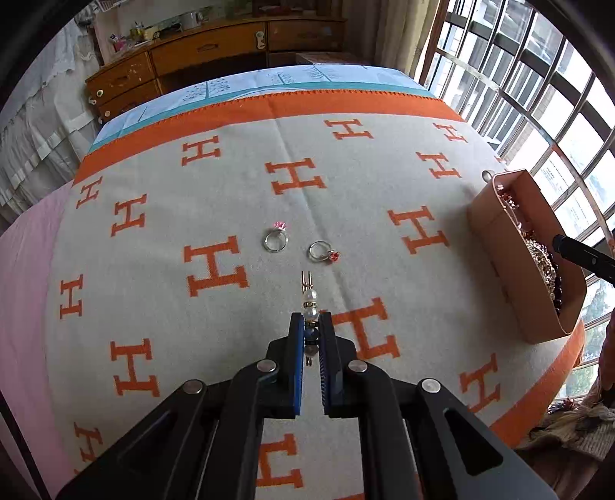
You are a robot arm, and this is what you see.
which farther pixel 357,307 vs pixel 228,211 - pixel 228,211
lens-to-pixel 412,279 distance - 17 centimeters
pixel 221,65 z distance from camera - 71 centimeters
pixel 466,294 camera range - 16 centimeters
